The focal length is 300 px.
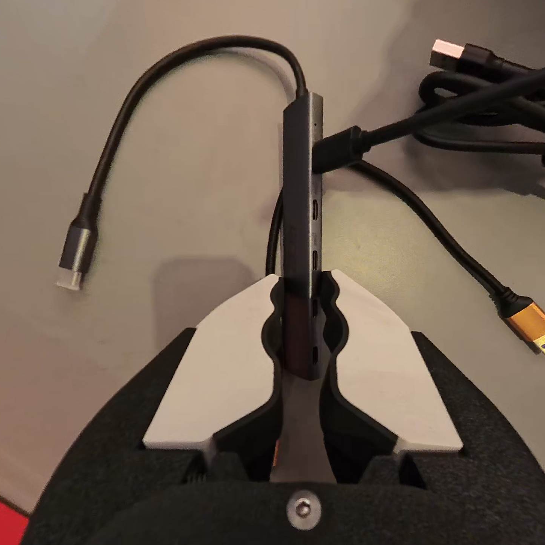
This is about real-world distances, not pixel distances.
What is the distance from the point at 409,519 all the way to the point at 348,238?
0.123 m

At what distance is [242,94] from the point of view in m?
0.156

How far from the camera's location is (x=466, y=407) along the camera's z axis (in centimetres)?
6.3

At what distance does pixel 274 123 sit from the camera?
15.5cm

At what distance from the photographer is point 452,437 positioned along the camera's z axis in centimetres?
5.7

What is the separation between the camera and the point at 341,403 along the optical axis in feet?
0.219

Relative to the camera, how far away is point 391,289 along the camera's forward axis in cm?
14.8

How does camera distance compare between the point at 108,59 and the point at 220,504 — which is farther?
the point at 108,59

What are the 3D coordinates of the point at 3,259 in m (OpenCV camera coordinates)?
(-0.126, -0.004, 0.164)

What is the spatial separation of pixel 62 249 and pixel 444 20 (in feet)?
0.708

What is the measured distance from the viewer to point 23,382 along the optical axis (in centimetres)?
16.1

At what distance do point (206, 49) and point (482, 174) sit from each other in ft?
0.478

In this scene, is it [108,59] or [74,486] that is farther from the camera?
[108,59]

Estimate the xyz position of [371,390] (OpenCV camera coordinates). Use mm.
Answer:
(25, 30, 70)

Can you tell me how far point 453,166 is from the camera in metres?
0.147

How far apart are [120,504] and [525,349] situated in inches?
7.17

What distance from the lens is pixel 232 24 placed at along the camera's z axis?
158 millimetres

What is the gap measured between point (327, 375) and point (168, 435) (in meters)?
0.039

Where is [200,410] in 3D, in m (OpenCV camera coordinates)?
(-0.016, 0.032, 0.069)

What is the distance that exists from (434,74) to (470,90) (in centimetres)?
1.7
